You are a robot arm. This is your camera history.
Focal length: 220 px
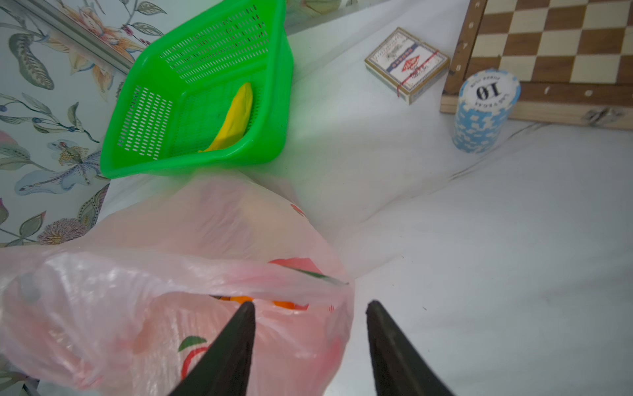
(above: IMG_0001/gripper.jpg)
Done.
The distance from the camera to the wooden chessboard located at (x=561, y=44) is 7.8 inches.
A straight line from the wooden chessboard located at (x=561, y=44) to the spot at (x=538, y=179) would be 4.5 inches long.
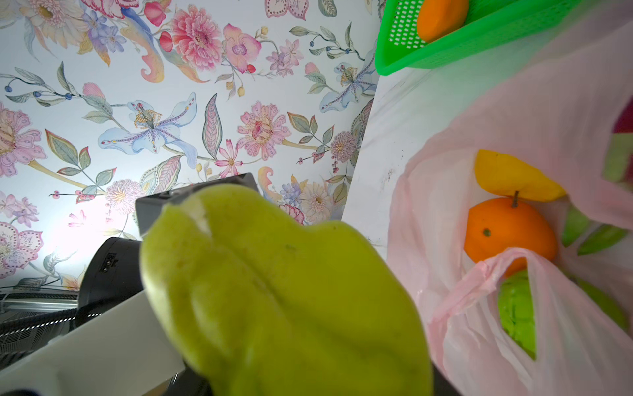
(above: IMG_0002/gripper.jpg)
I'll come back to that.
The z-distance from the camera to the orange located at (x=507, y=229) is 8.3 inches.
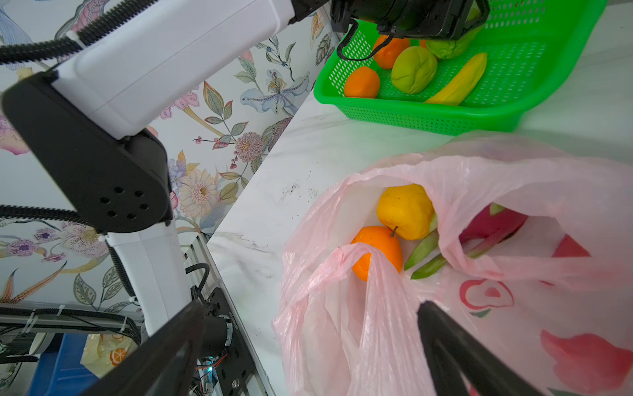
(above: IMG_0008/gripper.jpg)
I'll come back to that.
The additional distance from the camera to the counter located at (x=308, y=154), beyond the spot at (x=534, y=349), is 13.4 inches.
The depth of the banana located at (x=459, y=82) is 13.6 inches.
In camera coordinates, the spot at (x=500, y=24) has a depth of 14.4 inches.
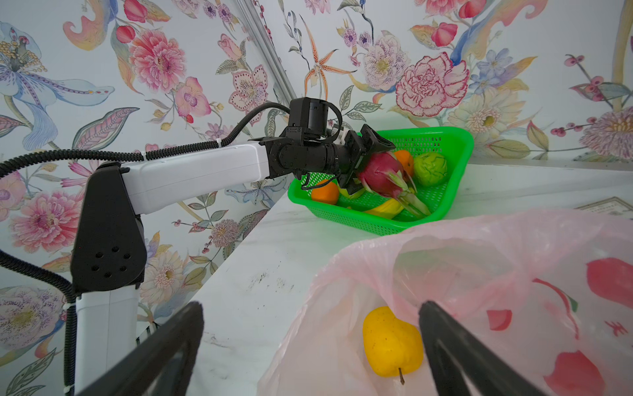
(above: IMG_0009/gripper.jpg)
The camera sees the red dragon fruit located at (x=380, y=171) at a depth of 16.3 inches.
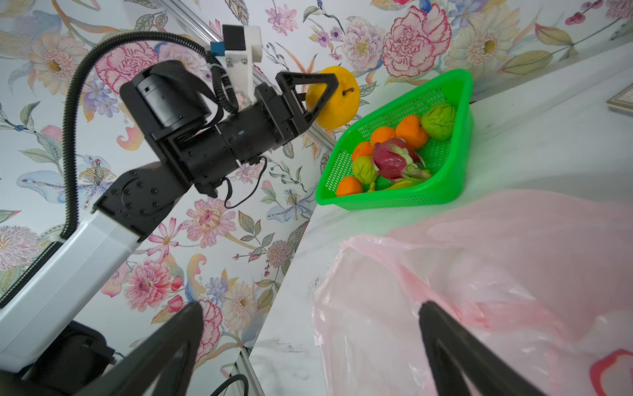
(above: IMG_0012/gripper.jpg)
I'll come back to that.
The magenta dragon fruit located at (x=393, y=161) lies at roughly 18.0 inches from the camera.
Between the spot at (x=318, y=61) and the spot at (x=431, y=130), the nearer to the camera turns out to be the spot at (x=431, y=130).
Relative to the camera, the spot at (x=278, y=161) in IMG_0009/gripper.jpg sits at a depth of 13.7 inches.
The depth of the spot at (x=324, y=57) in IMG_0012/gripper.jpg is 24.4 inches.
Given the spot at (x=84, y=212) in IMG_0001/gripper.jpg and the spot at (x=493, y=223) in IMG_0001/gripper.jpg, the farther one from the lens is the spot at (x=84, y=212) in IMG_0001/gripper.jpg.
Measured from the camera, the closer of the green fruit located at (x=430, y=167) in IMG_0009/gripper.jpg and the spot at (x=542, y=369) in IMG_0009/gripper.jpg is the spot at (x=542, y=369) in IMG_0009/gripper.jpg.
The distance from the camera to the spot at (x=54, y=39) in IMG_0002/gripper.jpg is 19.7 inches.
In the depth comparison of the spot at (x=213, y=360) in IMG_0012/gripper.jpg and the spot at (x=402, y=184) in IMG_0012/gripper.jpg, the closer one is the spot at (x=402, y=184) in IMG_0012/gripper.jpg.
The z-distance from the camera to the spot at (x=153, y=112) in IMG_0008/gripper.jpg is 6.9 inches.
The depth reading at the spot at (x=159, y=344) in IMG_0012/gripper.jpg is 2.8 inches.
